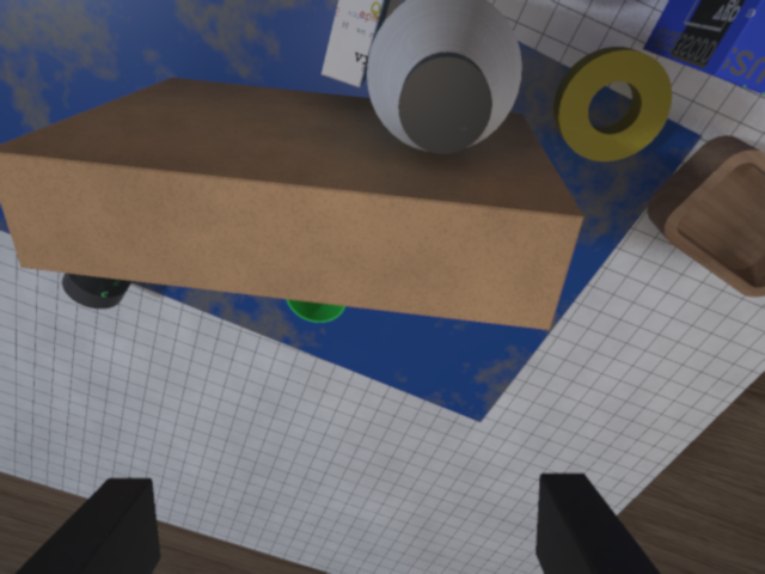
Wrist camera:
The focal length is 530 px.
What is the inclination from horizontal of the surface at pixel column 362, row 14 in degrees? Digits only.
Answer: 0
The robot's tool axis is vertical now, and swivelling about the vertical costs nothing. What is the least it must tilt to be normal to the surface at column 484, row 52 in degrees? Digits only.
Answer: 64
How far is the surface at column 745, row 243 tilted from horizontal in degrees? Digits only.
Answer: 0
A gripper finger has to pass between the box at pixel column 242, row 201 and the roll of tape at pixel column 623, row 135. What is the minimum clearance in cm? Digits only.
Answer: 2.0
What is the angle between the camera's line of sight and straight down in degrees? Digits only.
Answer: 31
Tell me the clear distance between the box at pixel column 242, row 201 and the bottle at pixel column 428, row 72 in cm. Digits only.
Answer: 0.7
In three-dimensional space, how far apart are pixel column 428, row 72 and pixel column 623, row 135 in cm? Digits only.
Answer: 22.4
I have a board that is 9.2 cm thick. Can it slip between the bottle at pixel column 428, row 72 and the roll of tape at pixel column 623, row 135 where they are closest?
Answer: No.
